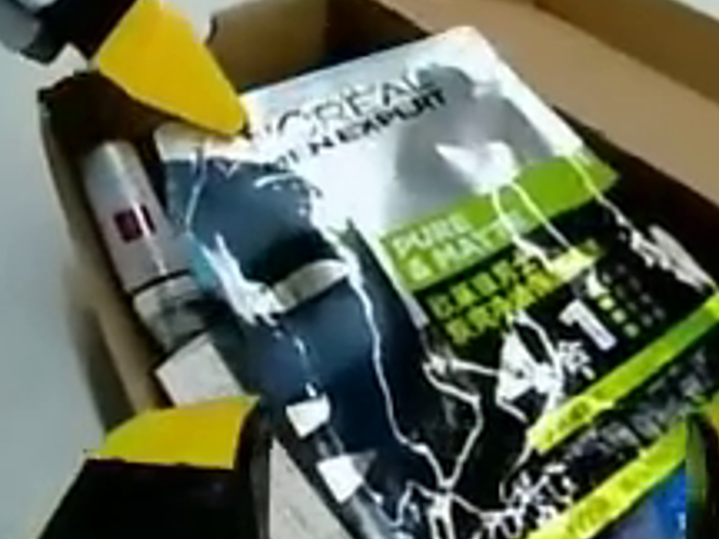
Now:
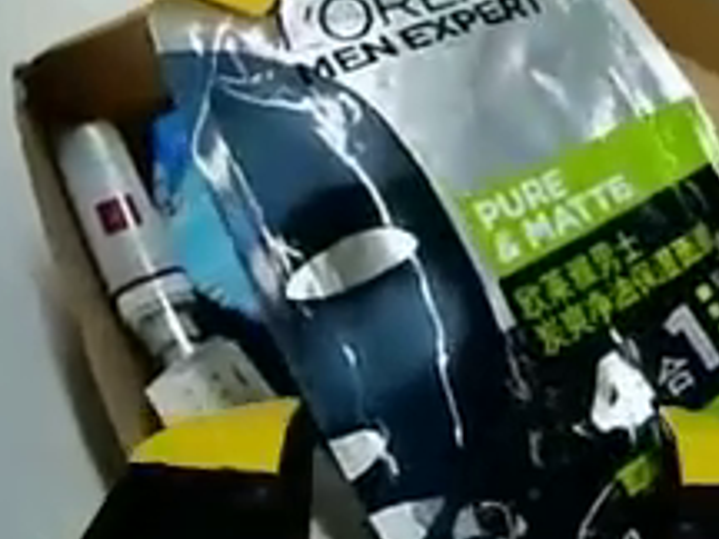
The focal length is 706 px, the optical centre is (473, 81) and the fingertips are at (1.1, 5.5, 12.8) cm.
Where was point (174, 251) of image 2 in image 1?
[185, 255]
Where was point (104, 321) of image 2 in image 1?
[120, 316]
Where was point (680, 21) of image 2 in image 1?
[655, 38]
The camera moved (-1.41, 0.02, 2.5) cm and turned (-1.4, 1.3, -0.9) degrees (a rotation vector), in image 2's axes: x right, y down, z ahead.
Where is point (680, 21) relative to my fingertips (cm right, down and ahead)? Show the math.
In image 1: (655, 38)
Lens distortion: small
With the camera's turn undone = (655, 38) rotated by (1.4, -1.3, 0.9) degrees = (639, 24)
Parallax in x = 639 − 680 = -41 px
Pixels from centre = 639 − 473 = 166 px
Depth = (focal length × move right − pixels from centre × move ahead) / parallax = (706 × (-1.41) − 166 × 2.5) / (-41) = (-995.46 − 415) / (-41) = -1410.46 / (-41) = 34.4 cm
Right of the camera ≈ 10.4 cm
Down from the camera ≈ -3.0 cm
Offset = (right, down, depth) − fingertips = (10.4, -3.0, 34.4) − (1.1, 5.5, 12.8) = (9.3, -8.5, 21.6) cm
Between the fingers? no
